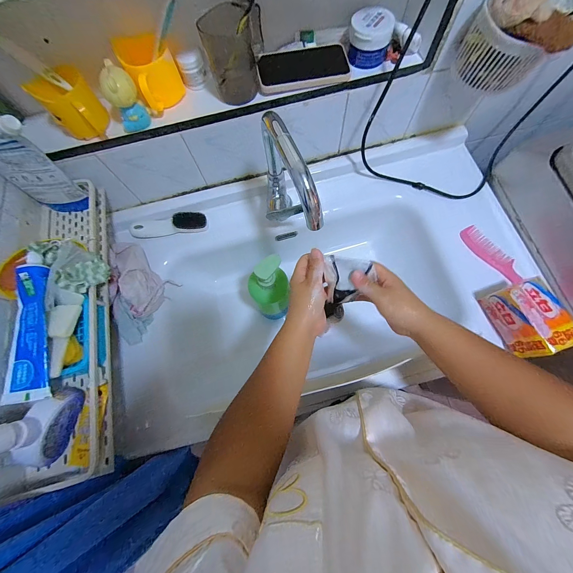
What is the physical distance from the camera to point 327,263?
1.164 ft

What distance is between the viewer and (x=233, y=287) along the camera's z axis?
657 millimetres

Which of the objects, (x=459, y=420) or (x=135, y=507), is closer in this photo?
(x=459, y=420)

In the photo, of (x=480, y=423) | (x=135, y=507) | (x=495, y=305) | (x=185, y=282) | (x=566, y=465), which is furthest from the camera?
(x=185, y=282)

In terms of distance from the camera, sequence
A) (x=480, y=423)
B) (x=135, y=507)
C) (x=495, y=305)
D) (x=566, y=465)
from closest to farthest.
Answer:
(x=566, y=465) → (x=480, y=423) → (x=135, y=507) → (x=495, y=305)

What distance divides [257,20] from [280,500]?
0.602 meters

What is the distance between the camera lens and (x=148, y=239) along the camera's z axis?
53.3cm

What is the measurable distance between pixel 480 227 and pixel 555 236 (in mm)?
111

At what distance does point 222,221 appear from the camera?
57.5 centimetres

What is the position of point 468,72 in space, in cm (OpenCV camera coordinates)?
(28.5, -33.5, 39.5)

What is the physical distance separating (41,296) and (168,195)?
31.0cm

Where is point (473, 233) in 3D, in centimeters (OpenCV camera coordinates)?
(38.5, -10.9, 52.1)

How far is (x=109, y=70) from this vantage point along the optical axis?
1.153 ft

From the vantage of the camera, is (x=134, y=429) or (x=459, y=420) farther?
(x=134, y=429)

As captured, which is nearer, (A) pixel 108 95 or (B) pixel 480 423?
(B) pixel 480 423

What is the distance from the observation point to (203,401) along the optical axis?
53.5 cm

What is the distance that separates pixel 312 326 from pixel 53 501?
39.2cm

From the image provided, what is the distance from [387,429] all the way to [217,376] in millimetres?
401

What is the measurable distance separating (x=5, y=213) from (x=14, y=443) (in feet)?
1.163

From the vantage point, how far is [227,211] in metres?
0.569

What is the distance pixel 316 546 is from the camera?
16.8cm

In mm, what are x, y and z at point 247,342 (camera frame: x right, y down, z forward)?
(-101, 144, 644)

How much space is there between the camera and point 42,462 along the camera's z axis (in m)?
0.329
